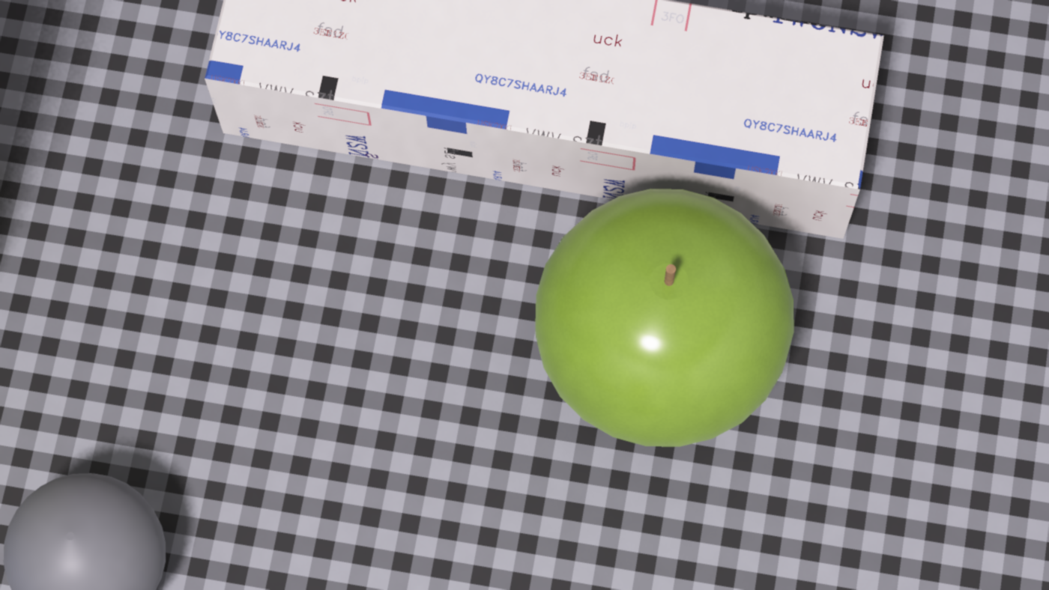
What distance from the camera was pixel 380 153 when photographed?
720mm

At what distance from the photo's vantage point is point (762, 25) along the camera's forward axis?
691 millimetres

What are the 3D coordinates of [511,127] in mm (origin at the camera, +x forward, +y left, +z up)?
(683, 4, 46)

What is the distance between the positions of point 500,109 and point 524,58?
0.054 feet

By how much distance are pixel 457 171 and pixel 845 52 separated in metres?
0.12

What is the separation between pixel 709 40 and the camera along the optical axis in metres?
0.69

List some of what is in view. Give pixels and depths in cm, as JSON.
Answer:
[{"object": "box", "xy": [564, 95], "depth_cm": 68.5}]

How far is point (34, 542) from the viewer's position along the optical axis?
0.65m

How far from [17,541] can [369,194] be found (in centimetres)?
14.5

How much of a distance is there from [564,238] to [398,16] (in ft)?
0.26

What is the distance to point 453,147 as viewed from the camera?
70.4 centimetres

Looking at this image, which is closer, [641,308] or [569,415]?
[641,308]

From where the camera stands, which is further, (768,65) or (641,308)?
(768,65)

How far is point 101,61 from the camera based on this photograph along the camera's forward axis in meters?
0.74

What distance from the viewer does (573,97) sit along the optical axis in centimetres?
68.5

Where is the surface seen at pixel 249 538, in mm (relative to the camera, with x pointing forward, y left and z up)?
(692, 76, -67)

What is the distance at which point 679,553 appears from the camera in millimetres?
689
